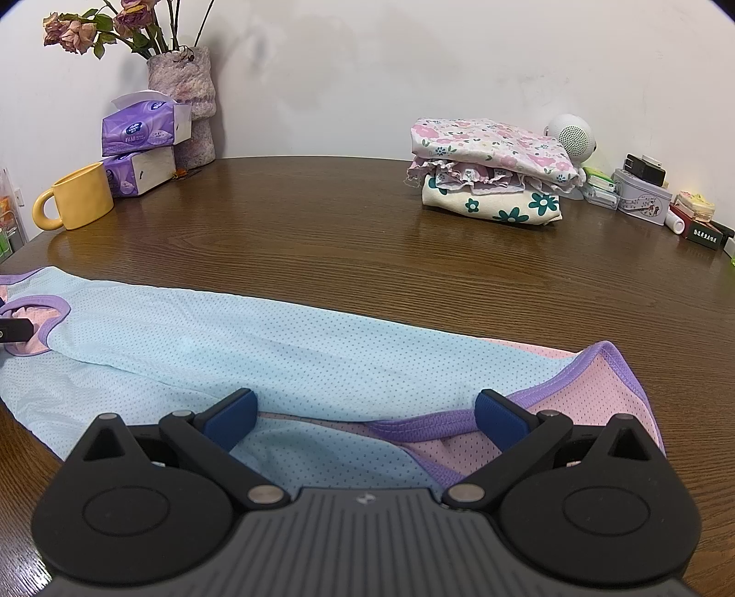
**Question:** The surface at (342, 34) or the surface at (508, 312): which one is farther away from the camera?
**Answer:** The surface at (342, 34)

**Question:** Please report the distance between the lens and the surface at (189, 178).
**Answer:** 49.1 centimeters

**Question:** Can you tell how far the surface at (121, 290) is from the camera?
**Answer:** 21.5 centimeters

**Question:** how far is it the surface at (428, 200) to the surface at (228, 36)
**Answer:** 54.6 centimeters

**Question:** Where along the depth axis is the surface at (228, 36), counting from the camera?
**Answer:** 46.5 centimeters

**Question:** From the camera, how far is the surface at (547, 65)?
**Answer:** 39.2 centimeters

